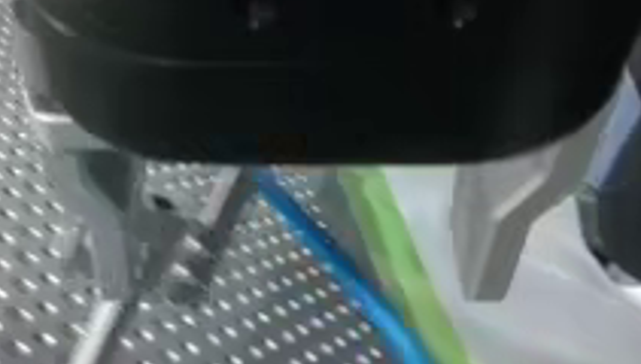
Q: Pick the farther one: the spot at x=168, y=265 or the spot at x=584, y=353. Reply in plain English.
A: Measured from the camera, the farther of the spot at x=168, y=265 and the spot at x=584, y=353 is the spot at x=584, y=353.
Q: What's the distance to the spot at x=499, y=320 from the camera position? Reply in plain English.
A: The distance from the camera to the spot at x=499, y=320 is 56.0 cm.
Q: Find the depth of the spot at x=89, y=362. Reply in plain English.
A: The spot at x=89, y=362 is at a depth of 20.1 cm.
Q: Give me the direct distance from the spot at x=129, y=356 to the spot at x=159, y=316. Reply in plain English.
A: The vector from the spot at x=129, y=356 to the spot at x=159, y=316 has a length of 3.6 cm.
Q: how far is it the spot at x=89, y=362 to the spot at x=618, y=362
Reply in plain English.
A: The distance from the spot at x=89, y=362 to the spot at x=618, y=362 is 48.0 cm.
